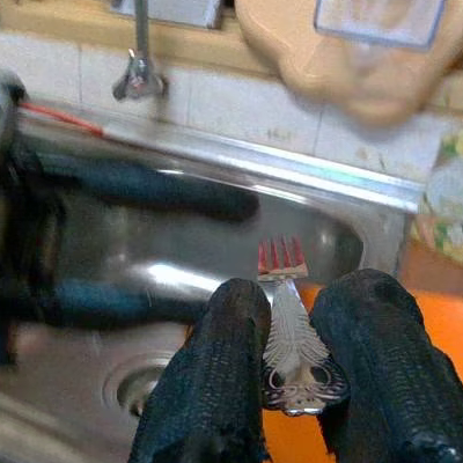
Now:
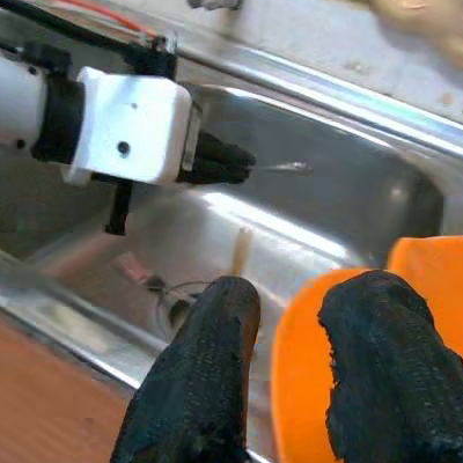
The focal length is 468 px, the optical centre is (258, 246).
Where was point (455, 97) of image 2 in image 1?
[369, 151]
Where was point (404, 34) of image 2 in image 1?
[314, 101]
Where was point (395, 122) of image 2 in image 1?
[318, 179]
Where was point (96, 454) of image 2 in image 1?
out of view
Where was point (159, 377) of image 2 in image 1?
on the gripper
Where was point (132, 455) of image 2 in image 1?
on the gripper
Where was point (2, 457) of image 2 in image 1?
out of view
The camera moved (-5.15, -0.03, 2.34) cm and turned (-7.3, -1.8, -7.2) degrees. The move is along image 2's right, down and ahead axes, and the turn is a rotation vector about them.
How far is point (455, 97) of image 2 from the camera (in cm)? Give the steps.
In image 1: (369, 151)
Lens distortion: small
Without the rotation = (369, 151) rotated by (7.3, 1.8, 7.2) degrees = (404, 102)
Shift in x = 404 − 455 = -51 px
Pixels from centre = 404 − 258 = 146 px
Depth = (focal length × move right − pixels from centre × move ahead) / shift = (468 × (-5.15) − 146 × 2.34) / (-51) = (-2410.2 − 341.64) / (-51) = -2751.84 / (-51) = 54.0 cm
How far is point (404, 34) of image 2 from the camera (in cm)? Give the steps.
In image 1: (314, 101)
Lens distortion: small
Without the rotation = (314, 101) rotated by (7.3, 1.8, 7.2) degrees = (355, 42)
Shift in x = 355 − 404 = -49 px
Pixels from centre = 355 − 258 = 97 px
Depth = (focal length × move right − pixels from centre × move ahead) / shift = (468 × (-5.15) − 97 × 2.34) / (-49) = (-2410.2 − 226.98) / (-49) = -2637.18 / (-49) = 53.8 cm
